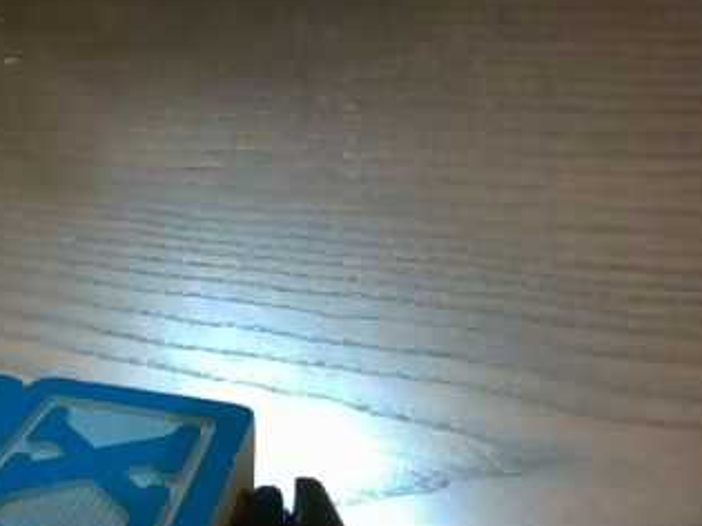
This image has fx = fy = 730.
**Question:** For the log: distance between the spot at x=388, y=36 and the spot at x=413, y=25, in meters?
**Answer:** 0.007 m.

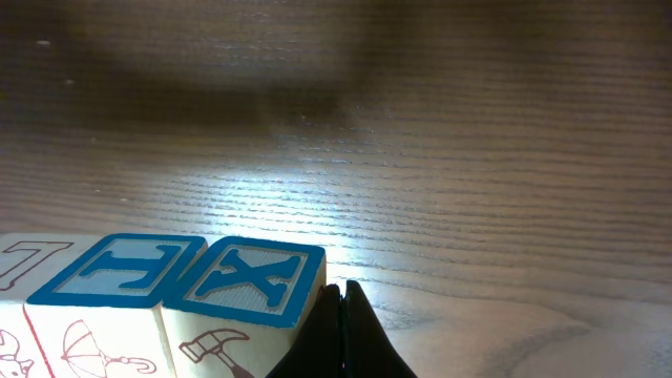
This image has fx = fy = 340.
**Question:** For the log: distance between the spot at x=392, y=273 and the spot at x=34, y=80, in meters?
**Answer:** 0.195 m.

